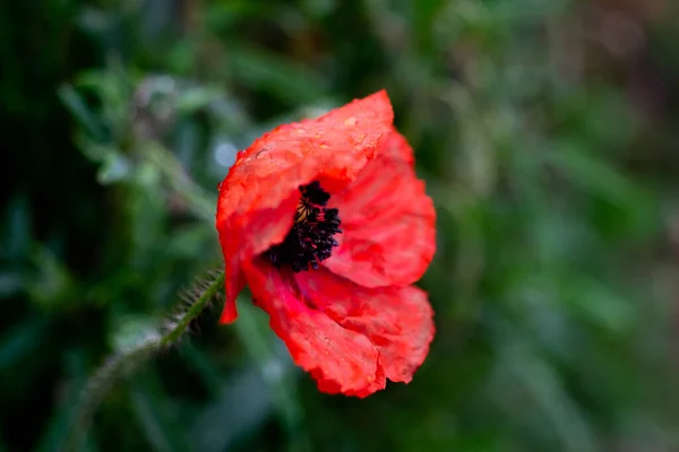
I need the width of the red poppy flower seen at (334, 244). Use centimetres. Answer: 6.4 centimetres
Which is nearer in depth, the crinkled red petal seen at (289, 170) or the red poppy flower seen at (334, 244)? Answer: The crinkled red petal
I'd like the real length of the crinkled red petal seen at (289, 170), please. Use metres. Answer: 0.046 metres
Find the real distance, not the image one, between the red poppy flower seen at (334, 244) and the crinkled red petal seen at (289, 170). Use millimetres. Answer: 44 millimetres
